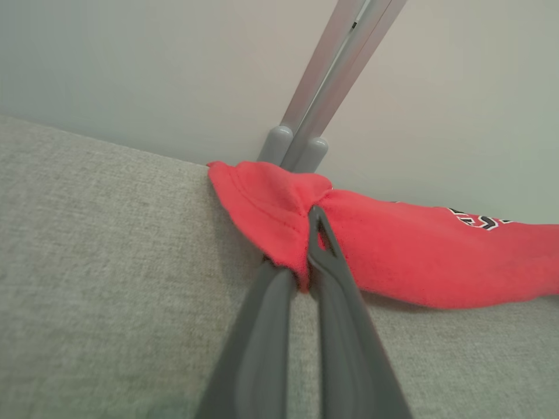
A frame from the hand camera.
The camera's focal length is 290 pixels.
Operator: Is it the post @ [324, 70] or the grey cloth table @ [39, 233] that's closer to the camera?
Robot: The grey cloth table.
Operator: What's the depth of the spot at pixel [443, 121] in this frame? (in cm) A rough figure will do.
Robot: 43 cm.
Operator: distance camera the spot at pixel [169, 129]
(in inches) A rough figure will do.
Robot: 16 in.
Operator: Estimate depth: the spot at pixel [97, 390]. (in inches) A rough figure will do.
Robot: 3 in.
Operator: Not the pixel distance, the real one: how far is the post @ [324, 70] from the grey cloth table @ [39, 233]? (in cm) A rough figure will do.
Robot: 36 cm.
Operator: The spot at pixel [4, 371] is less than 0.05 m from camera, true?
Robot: No.
